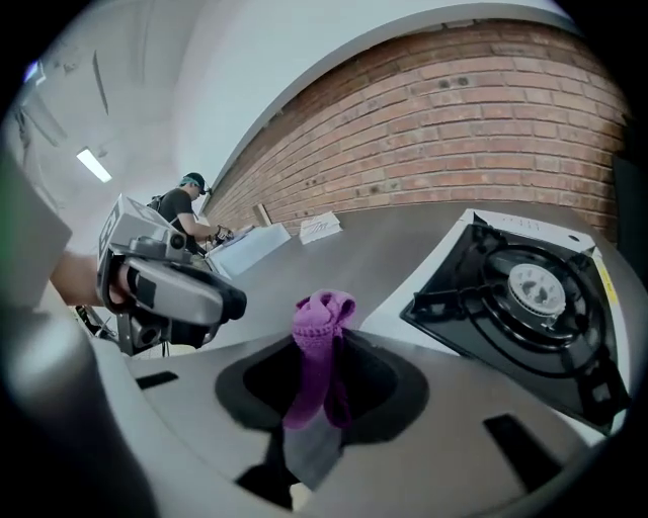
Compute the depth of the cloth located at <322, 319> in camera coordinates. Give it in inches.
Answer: 3.7
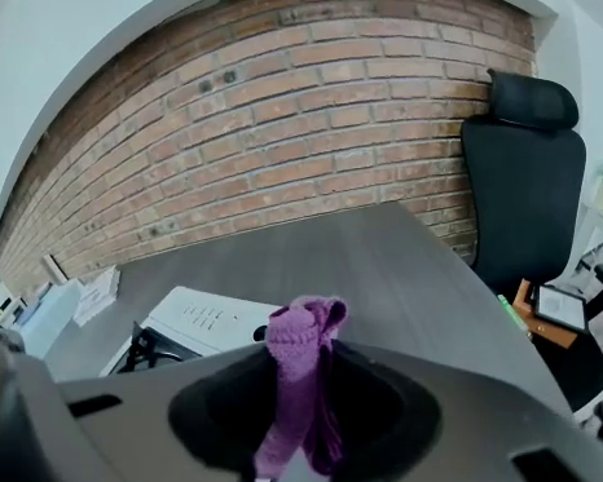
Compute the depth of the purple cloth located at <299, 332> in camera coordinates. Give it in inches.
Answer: 3.4
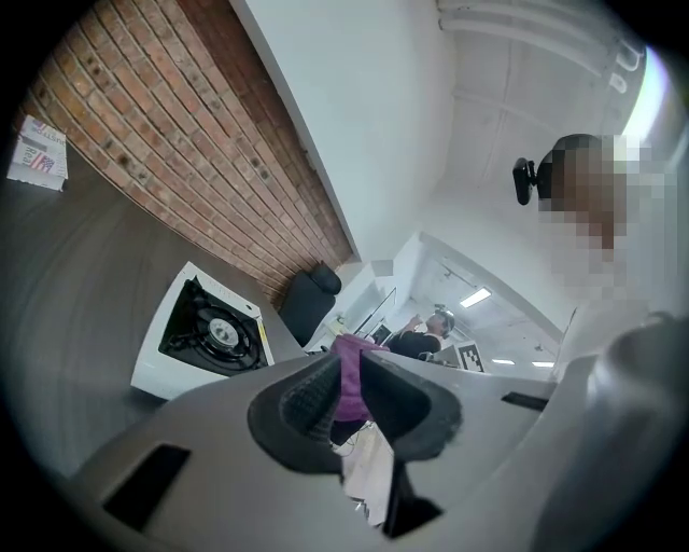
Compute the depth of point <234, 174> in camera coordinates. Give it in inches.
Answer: 21.4
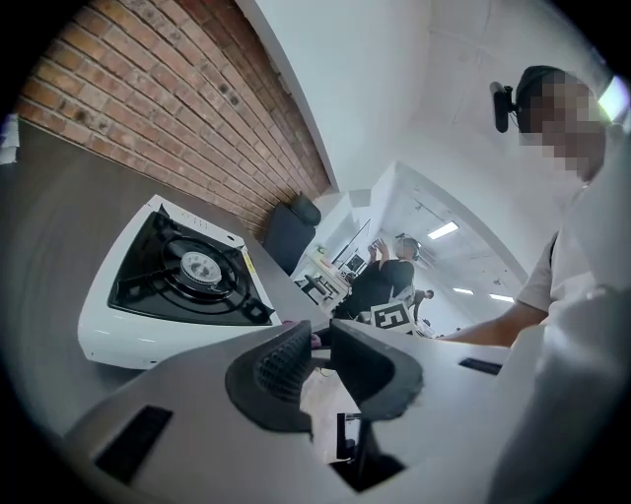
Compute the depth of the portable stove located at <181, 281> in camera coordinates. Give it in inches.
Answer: 5.9
